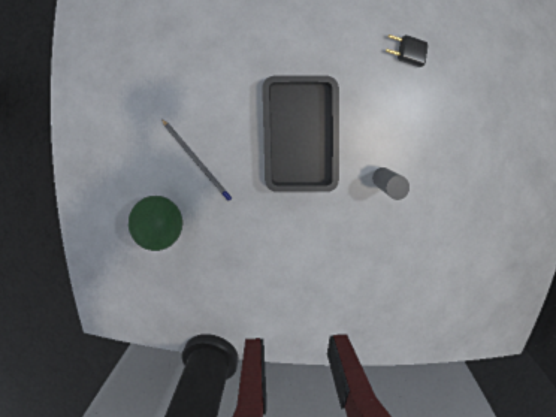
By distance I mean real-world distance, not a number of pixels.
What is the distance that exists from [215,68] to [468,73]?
1.057 ft

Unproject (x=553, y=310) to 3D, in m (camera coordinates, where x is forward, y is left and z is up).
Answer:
(0.425, -0.524, -0.179)

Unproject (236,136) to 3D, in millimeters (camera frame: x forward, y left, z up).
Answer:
(379, 49, 87)

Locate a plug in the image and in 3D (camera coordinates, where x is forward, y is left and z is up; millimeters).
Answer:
(410,50), at (325, -157, 187)

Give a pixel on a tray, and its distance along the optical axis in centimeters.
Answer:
(301, 133), 37.2 centimeters

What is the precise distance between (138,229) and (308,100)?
24.7cm

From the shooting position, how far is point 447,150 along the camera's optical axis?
0.37 meters

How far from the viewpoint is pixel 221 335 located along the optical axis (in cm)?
45.5

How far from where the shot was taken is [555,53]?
1.049 feet

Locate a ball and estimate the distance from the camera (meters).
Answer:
[156, 223], 0.343 meters

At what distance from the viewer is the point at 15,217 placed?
1253 millimetres

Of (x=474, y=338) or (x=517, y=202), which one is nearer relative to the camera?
(x=517, y=202)

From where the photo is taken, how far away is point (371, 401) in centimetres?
7.6

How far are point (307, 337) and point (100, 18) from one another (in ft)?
1.79

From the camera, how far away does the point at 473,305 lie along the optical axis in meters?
0.43

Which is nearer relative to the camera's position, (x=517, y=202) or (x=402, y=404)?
(x=517, y=202)

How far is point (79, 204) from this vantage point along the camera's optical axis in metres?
0.41

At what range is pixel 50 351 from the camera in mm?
1485

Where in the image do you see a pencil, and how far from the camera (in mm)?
(196, 160), 381 mm

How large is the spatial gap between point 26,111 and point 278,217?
1435 millimetres

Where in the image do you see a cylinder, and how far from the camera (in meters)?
(390, 183), 0.325 meters
